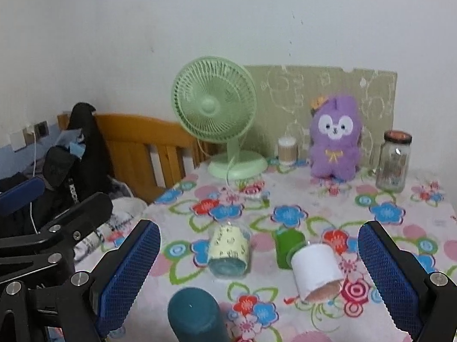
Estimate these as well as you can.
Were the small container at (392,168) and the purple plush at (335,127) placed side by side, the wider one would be the purple plush.
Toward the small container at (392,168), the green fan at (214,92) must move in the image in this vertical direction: down.
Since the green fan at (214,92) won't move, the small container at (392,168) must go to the left in the image to meet it.
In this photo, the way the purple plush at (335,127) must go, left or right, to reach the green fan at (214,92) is left.
